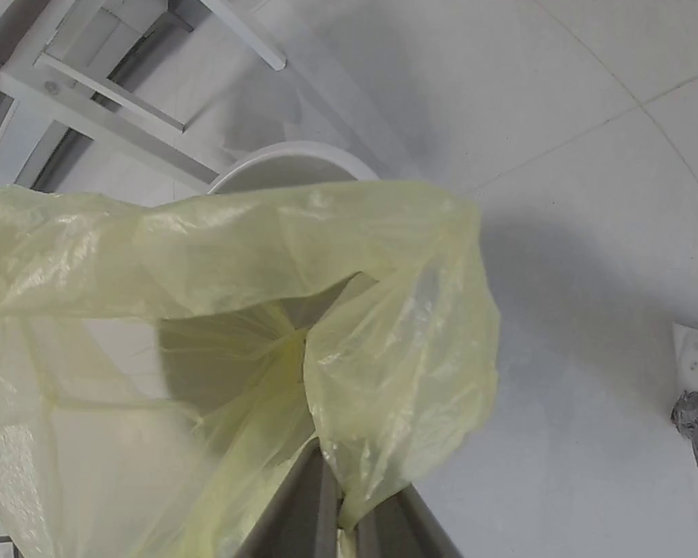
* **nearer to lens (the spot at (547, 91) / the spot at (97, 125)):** The spot at (97, 125)
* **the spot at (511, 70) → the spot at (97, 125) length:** 514 mm
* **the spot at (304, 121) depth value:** 587 mm
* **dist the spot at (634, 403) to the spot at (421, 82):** 496 mm
